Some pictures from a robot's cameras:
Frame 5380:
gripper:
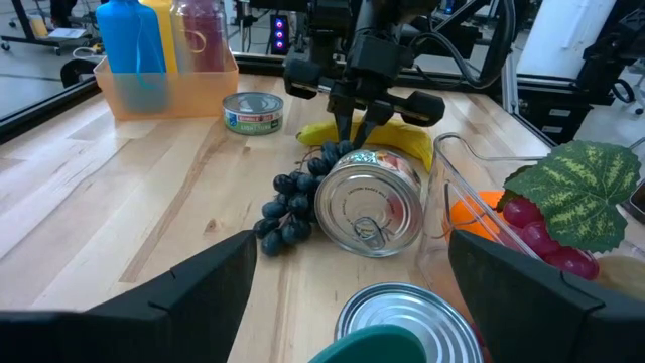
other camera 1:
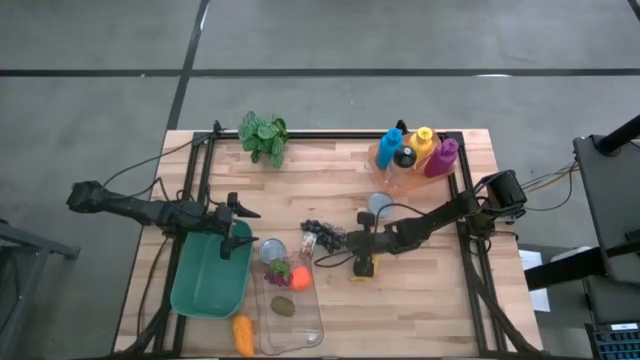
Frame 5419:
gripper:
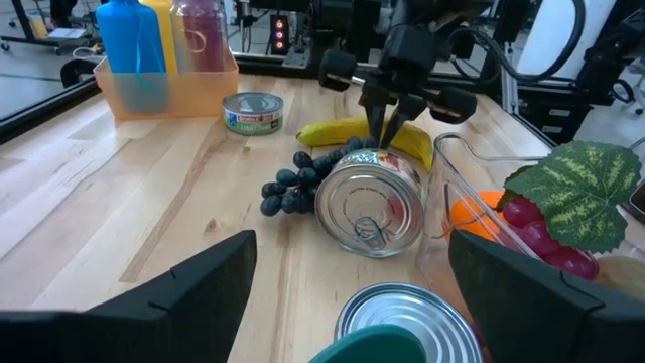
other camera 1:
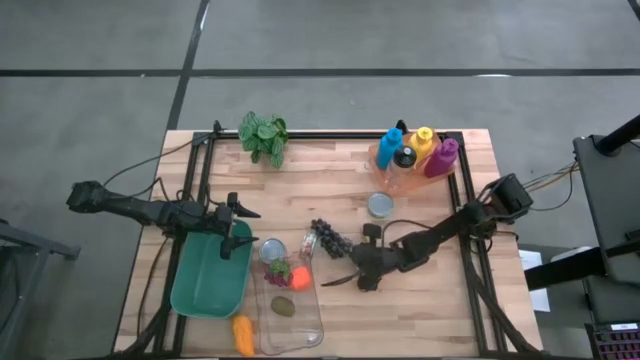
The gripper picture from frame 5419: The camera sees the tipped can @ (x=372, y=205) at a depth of 25 centimetres.
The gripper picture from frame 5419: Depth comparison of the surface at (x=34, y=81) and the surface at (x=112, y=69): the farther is the surface at (x=34, y=81).
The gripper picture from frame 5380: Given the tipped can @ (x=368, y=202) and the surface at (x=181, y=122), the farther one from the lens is the surface at (x=181, y=122).
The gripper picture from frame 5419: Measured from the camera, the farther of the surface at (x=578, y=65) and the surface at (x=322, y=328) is the surface at (x=578, y=65).
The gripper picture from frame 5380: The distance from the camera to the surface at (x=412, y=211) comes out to 24 centimetres.
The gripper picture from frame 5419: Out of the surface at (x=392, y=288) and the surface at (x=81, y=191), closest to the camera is the surface at (x=392, y=288).
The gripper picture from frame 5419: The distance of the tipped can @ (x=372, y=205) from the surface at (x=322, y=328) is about 9 centimetres.
